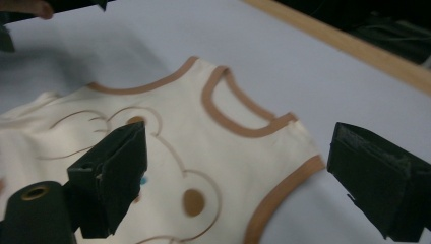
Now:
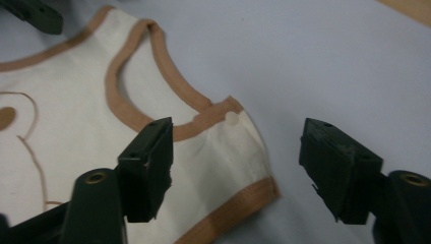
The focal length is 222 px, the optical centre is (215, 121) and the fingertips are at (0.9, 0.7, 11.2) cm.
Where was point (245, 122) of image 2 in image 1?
[301, 126]
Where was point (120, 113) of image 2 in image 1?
[218, 121]
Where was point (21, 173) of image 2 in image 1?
[161, 154]
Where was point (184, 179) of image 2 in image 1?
[266, 158]
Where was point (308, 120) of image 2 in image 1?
[340, 124]
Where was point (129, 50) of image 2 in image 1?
[213, 84]
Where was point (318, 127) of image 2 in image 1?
[354, 133]
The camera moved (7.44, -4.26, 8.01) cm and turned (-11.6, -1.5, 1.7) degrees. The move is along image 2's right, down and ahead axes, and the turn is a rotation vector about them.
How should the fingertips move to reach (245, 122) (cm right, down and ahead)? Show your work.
Same point in image 1: (301, 126)
Lens distortion: small
Without the rotation = (301, 126) rotated by (11.6, 1.5, -1.7) degrees = (309, 78)
Parallax in x = 309 − 245 = 64 px
Pixels from centre = 309 − 215 = 94 px
Depth = (focal length × move right − pixels from centre × move ahead) / parallax = (222 × 7.44 − 94 × 8.01) / 64 = (1651.68 − 752.94) / 64 = 898.74 / 64 = 14.0 cm
Right of the camera = (x − centre x) × depth / focal length = (245 − 215) × 14.0 / 222 = 1.9 cm
Down from the camera = (y − centre y) × depth / focal length = (122 − 121) × 14.0 / 222 = 0.1 cm
Offset = (right, down, depth) − fingertips = (1.9, 0.1, 14.0) − (0.9, 0.7, 11.2) = (1.0, -0.6, 2.8) cm
Would closing now pinch that exact spot? no
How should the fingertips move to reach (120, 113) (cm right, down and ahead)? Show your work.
Same point in image 1: (218, 121)
Lens distortion: small
Without the rotation = (218, 121) rotated by (11.6, 1.5, -1.7) degrees = (223, 75)
Parallax in x = 223 − 120 = 103 px
Pixels from centre = 223 − 215 = 8 px
Depth = (focal length × move right − pixels from centre × move ahead) / parallax = (222 × 7.44 − 8 × 8.01) / 103 = (1651.68 − 64.08) / 103 = 1587.6 / 103 = 15.4 cm
Right of the camera = (x − centre x) × depth / focal length = (120 − 215) × 15.4 / 222 = -6.6 cm
Down from the camera = (y − centre y) × depth / focal length = (113 − 121) × 15.4 / 222 = -0.6 cm
Offset = (right, down, depth) − fingertips = (-6.6, -0.6, 15.4) − (0.9, 0.7, 11.2) = (-7.5, -1.3, 4.2) cm
Would closing now pinch that exact spot? no
